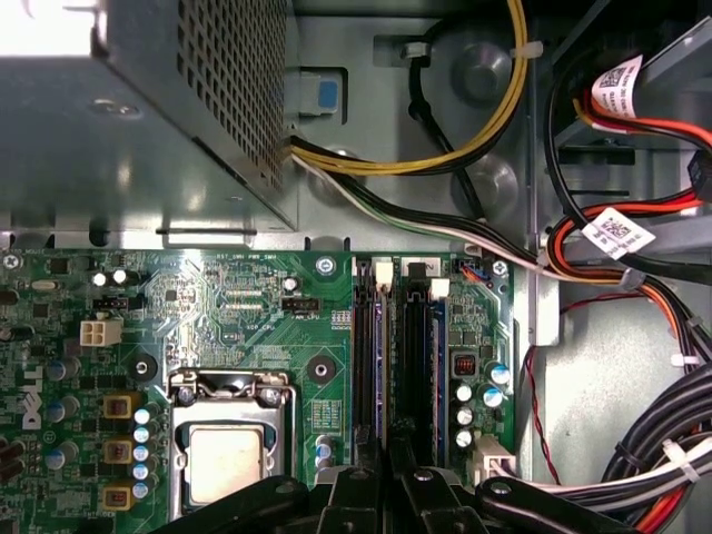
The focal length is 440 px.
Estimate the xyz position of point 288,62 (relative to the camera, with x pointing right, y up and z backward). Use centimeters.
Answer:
(-2.5, 7.9, -16.6)

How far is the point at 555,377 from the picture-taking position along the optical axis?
197 mm

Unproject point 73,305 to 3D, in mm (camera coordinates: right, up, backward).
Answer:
(-118, -14, -184)

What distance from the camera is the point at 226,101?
0.290ft

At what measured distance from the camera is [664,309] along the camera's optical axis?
0.154 m

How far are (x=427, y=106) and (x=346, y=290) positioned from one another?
90mm

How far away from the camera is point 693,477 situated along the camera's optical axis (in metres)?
0.125

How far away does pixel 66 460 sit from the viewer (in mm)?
180

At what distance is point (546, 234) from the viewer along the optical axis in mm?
187

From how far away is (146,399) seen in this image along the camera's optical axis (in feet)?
0.596

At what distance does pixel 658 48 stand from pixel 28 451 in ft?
0.877

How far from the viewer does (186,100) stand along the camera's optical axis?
67 millimetres

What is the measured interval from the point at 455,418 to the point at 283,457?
71 millimetres

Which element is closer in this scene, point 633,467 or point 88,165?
point 88,165

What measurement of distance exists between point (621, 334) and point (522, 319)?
0.049 meters

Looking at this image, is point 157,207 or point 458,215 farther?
point 458,215

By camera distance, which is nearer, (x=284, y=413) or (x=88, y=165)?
(x=88, y=165)

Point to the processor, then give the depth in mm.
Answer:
(228, 457), 176 mm
